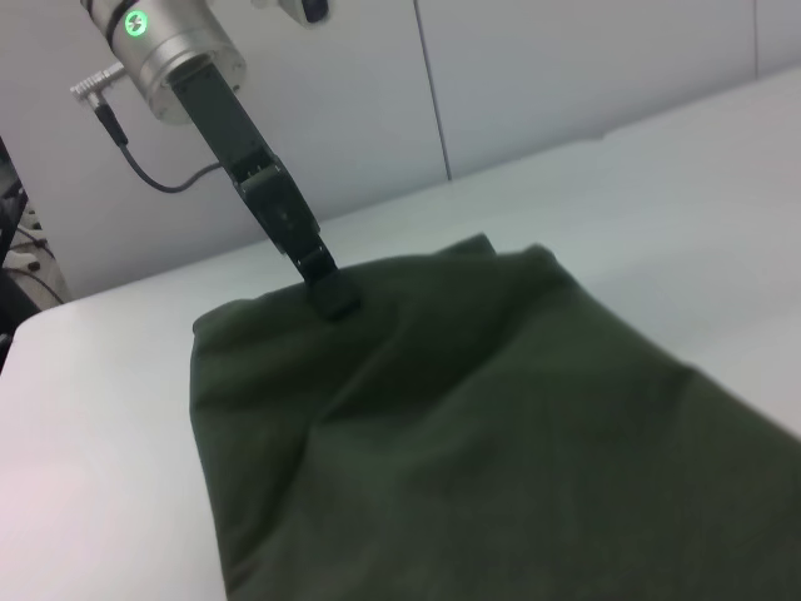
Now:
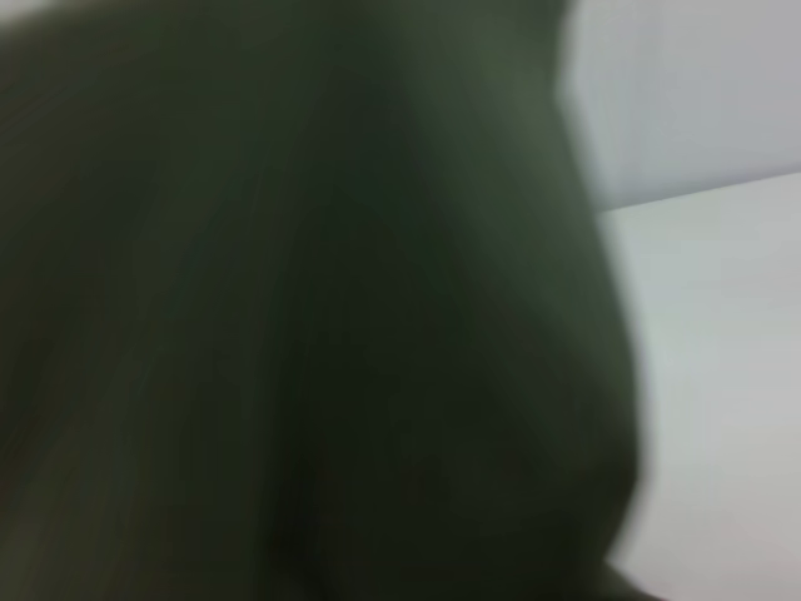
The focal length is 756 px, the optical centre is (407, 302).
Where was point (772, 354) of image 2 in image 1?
out of view
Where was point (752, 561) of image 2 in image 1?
out of view
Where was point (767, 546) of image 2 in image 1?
out of view
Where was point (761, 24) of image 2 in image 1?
out of view
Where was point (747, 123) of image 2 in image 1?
out of view
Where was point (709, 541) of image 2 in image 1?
out of view
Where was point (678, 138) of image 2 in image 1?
out of view
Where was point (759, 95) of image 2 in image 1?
out of view
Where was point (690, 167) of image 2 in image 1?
out of view
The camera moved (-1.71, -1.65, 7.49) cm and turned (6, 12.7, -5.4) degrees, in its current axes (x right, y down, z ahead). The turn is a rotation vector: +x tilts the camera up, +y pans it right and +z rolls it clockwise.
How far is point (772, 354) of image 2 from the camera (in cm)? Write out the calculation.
Same point in image 1: out of view, so can't triangulate
Depth by eye ≈ 49.3 cm
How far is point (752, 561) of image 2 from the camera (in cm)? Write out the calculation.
Same point in image 1: out of view, so can't triangulate
Depth by eye ≈ 30.9 cm
